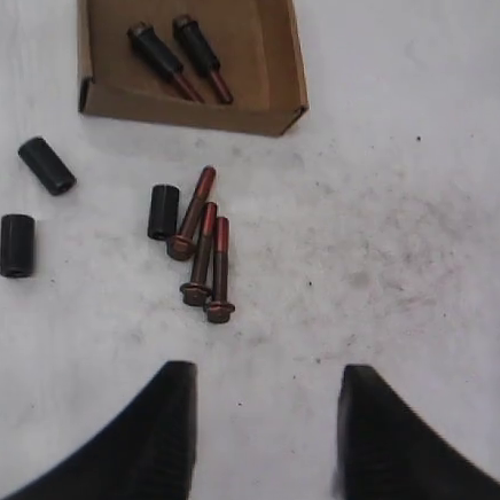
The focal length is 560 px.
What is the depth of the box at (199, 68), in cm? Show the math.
Physical span: about 15.6 cm
Edges: (78, 68), (303, 68)
Span in the image = 303 - 78 = 225 px
Distance from the camera = focal length * physical span / span in the image = 560 * 15.6 / 225 = 38.8 cm
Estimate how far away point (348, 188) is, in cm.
44.1
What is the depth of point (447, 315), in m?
0.435
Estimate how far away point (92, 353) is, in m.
0.326
